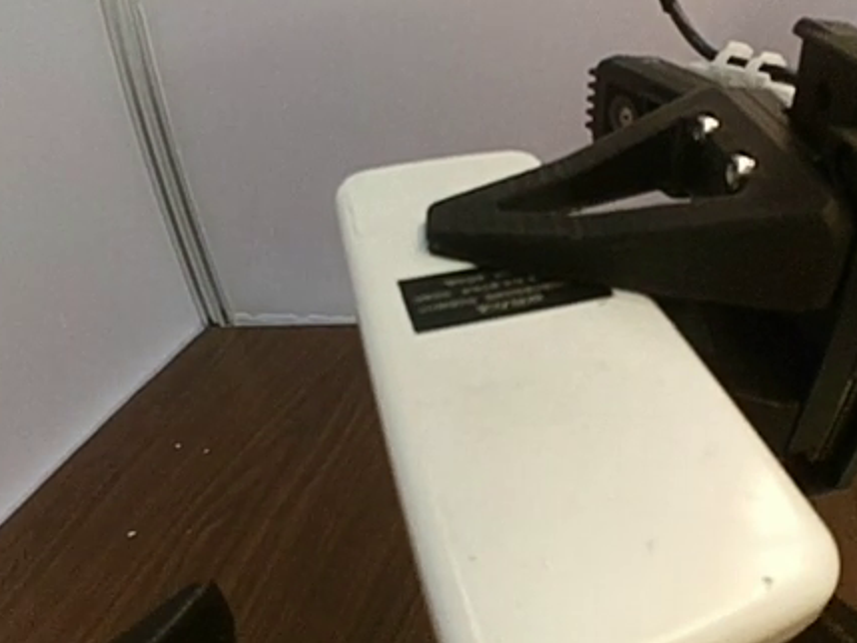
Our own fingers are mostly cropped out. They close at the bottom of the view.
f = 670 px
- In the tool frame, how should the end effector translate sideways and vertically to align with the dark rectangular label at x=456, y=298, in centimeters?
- left 0.9 cm, then up 3.4 cm
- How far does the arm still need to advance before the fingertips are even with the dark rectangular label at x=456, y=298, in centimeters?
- ~4.6 cm
